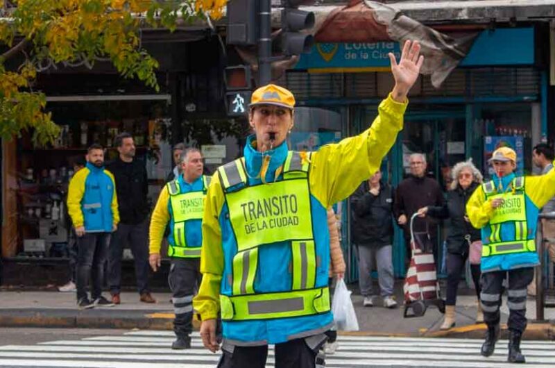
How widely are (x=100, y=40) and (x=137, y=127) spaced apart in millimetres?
3520

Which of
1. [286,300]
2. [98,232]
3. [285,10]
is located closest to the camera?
[286,300]

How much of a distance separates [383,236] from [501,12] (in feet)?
10.4

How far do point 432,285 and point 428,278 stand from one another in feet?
0.39

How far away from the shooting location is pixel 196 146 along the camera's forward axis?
18406 mm

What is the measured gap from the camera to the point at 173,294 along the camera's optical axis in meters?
12.2

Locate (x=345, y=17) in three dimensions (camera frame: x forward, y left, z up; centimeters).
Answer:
(1647, -88, 215)

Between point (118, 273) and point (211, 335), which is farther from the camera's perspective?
point (118, 273)

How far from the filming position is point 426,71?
16609 millimetres

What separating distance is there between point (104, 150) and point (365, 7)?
464 cm

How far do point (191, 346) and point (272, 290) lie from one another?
720cm

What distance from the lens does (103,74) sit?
730 inches

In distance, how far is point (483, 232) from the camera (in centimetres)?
1189

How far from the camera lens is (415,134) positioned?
1834cm

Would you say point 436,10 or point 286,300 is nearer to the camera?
point 286,300

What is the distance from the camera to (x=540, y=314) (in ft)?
46.6

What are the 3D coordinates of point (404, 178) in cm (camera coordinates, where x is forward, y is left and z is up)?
(1833, -183, 8)

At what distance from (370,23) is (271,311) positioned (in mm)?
10871

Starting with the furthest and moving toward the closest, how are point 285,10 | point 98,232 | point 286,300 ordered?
1. point 98,232
2. point 285,10
3. point 286,300

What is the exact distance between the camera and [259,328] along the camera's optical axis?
19.5 ft

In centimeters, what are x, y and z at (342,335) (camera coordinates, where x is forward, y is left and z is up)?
(1434, -73, -169)

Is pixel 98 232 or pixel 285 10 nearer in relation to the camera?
pixel 285 10

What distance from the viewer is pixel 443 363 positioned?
11.7 m
